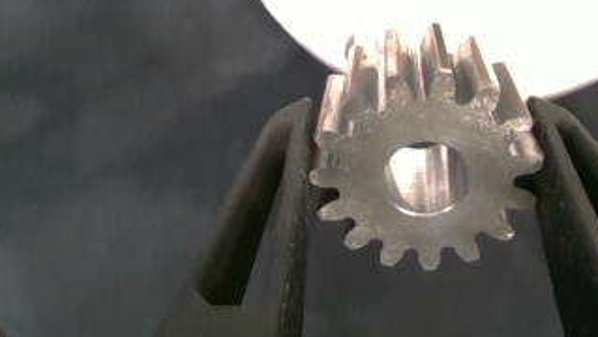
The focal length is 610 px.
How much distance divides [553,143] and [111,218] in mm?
153

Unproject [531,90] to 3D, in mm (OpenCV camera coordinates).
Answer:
(64, -21, 160)

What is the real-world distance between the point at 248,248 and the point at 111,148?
119 millimetres

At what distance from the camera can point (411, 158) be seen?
0.392 ft

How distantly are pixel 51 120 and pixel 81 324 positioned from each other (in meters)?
0.079

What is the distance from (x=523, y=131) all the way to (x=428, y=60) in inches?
0.82

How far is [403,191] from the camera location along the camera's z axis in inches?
4.50

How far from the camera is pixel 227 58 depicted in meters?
0.179

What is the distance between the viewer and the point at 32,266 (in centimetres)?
22.2

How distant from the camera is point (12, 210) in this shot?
0.700ft

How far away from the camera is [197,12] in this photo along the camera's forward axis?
0.572 ft

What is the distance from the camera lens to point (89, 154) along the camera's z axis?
0.200m

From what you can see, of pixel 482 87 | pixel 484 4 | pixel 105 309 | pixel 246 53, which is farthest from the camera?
pixel 105 309

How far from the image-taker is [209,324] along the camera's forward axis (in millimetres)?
76

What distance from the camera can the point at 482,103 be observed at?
0.323 feet

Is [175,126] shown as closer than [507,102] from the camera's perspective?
No

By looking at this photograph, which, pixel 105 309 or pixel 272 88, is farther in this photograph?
pixel 105 309

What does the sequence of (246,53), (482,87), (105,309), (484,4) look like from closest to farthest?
1. (482,87)
2. (484,4)
3. (246,53)
4. (105,309)

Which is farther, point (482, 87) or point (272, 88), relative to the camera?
point (272, 88)

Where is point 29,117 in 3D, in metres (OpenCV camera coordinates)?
(-0.083, -0.016, 0.197)

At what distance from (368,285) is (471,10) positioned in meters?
0.099

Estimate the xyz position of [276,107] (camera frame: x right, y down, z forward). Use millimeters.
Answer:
(-6, -18, 183)

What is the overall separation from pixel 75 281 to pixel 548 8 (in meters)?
0.178
